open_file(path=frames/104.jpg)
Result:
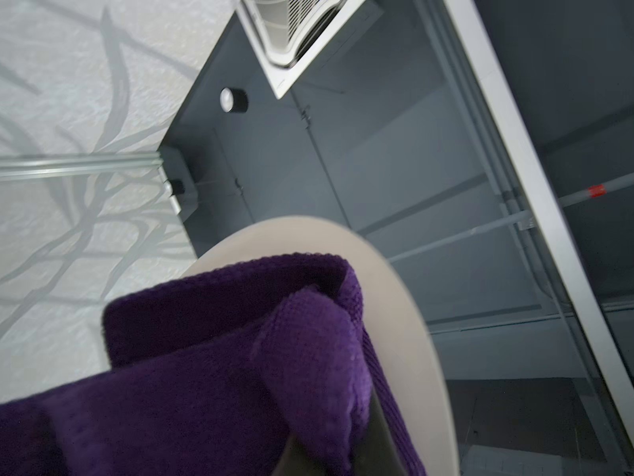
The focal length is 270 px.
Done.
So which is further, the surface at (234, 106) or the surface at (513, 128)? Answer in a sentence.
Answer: I'd go with the surface at (234, 106).
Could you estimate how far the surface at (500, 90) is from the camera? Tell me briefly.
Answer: 1.06 meters from the camera.
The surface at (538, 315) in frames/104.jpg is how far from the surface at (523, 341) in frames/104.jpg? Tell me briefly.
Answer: About 0.18 meters.
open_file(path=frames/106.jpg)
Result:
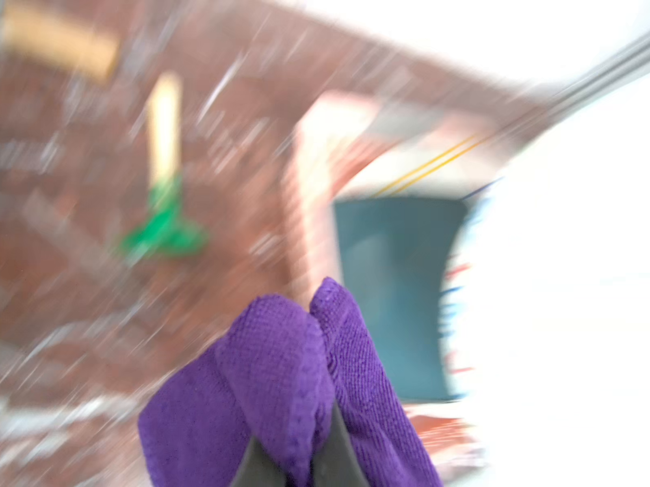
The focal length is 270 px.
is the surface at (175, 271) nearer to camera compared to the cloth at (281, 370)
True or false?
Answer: False
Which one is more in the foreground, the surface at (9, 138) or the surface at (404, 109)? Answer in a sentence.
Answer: The surface at (9, 138) is closer to the camera.
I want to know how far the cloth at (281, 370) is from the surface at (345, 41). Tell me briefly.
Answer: 0.48 meters
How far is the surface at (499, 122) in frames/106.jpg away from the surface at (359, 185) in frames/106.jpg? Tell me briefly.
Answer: About 0.40 meters.
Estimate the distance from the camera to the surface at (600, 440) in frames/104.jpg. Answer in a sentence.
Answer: The depth is 1.50 meters.
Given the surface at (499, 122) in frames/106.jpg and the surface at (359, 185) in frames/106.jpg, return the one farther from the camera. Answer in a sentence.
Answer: The more distant is the surface at (499, 122) in frames/106.jpg.
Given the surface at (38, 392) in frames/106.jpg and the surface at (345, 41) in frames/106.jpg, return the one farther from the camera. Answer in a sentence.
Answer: It would be the surface at (345, 41) in frames/106.jpg.
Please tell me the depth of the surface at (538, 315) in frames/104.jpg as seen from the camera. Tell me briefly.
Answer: Close to 1.53 meters.
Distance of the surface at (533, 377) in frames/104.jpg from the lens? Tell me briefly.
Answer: Estimated at 1.58 meters.
